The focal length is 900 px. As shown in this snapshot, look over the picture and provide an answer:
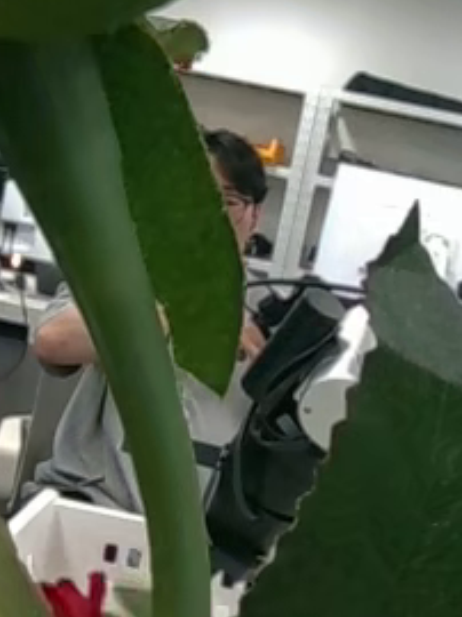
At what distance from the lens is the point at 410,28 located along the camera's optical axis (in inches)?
219.84

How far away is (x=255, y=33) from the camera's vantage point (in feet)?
18.93

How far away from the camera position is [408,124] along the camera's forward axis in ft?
18.21

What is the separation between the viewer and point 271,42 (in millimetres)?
5751

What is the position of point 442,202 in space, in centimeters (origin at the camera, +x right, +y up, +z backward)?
(78.0, 38.8, -332.4)

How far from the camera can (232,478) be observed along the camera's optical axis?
0.69m

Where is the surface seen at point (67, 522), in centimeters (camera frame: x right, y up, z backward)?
(-16.8, -22.1, -91.7)

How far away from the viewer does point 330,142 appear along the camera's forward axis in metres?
5.63

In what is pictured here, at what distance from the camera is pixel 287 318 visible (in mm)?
643

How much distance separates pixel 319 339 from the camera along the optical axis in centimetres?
62.6

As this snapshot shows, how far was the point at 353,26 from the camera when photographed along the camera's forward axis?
5.65 m
